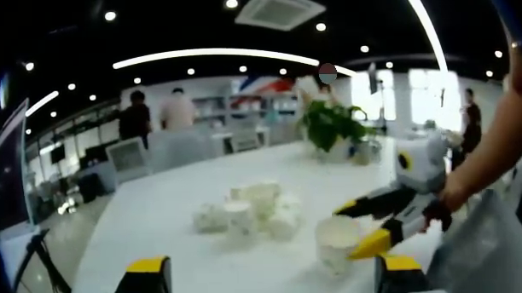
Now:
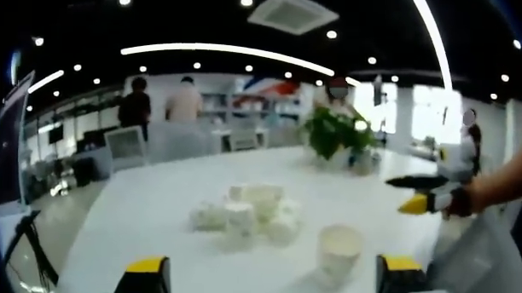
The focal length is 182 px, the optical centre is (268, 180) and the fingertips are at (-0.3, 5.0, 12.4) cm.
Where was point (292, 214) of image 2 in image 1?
[291, 209]
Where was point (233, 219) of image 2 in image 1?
[233, 219]
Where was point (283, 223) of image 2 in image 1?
[283, 219]
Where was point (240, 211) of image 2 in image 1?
[239, 211]
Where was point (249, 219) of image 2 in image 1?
[248, 218]
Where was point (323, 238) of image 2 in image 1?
[321, 231]
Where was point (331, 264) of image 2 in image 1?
[330, 256]
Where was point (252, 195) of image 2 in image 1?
[251, 194]
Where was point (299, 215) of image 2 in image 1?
[299, 210]
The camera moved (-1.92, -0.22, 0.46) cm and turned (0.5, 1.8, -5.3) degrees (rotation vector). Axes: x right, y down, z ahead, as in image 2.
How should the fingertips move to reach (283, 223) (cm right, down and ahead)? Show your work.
Same point in image 1: (283, 219)
Lens distortion: too large to triangulate
Depth: about 32.0 cm
Right of the camera: about 2.8 cm
Down from the camera: about 7.7 cm
Offset = (right, down, depth) - fingertips = (2.8, 7.7, 32.0) - (-0.3, 5.0, 12.4) = (3.1, 2.7, 19.6) cm
Would the fingertips close on that exact spot? no
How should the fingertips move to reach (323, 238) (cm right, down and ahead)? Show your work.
Same point in image 1: (321, 231)
Lens distortion: too large to triangulate
Depth: about 23.3 cm
Right of the camera: about 7.6 cm
Down from the camera: about 7.8 cm
Offset = (right, down, depth) - fingertips = (7.6, 7.8, 23.3) - (-0.3, 5.0, 12.4) = (7.9, 2.8, 10.9) cm
Would the fingertips close on that exact spot? no
